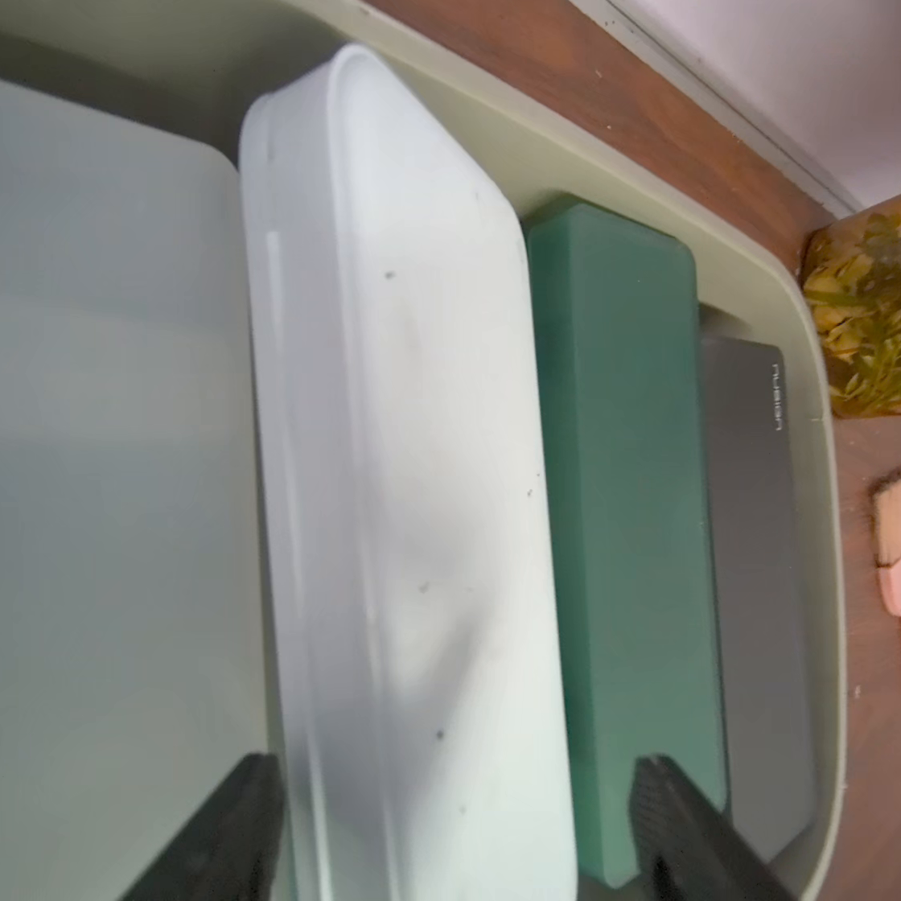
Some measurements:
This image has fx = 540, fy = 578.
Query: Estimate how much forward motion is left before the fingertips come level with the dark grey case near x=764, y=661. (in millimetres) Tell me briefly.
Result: The dark grey case near x=764, y=661 is 108 mm ahead.
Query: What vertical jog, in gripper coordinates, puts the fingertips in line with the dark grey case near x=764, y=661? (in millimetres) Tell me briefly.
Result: Move 97 mm down.
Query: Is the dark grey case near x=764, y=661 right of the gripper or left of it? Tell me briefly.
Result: My answer: right.
